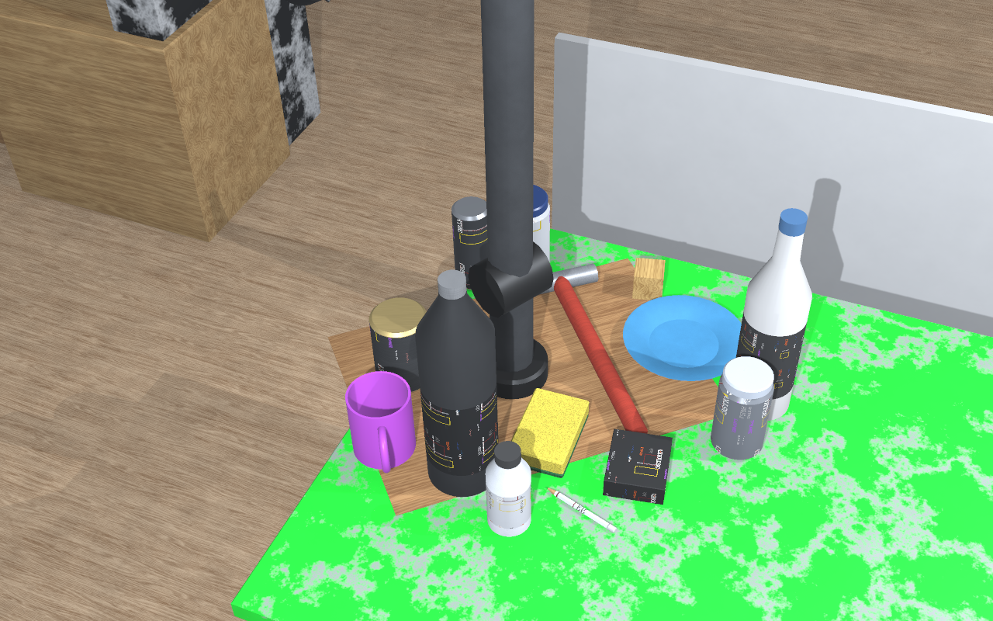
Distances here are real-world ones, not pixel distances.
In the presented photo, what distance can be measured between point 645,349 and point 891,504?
0.372m

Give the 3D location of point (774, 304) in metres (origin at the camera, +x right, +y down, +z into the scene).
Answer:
(0.324, -0.007, 1.382)

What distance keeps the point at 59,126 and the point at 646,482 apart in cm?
188.1

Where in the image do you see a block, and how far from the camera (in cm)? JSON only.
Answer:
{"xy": [648, 279], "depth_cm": 165.4}

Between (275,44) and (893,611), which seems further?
(275,44)

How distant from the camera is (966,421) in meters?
1.503

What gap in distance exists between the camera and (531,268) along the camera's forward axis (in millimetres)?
1434

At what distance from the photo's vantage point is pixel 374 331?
4.899ft

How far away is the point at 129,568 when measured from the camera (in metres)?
2.119

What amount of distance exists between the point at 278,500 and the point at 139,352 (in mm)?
534

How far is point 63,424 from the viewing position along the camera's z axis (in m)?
2.376

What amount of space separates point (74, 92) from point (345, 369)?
4.555ft

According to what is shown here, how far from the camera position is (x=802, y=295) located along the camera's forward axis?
1.383 m

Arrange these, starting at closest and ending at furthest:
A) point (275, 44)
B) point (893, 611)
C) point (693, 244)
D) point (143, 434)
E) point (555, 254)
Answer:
1. point (893, 611)
2. point (555, 254)
3. point (693, 244)
4. point (143, 434)
5. point (275, 44)

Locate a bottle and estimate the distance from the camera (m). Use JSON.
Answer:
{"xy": [458, 388], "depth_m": 1.301}

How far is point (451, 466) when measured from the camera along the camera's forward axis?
1394 millimetres

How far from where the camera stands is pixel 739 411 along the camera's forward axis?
1.399 m

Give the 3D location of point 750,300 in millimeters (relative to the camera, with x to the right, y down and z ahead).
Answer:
(301, -12, 1404)

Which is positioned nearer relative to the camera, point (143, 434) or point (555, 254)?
point (555, 254)
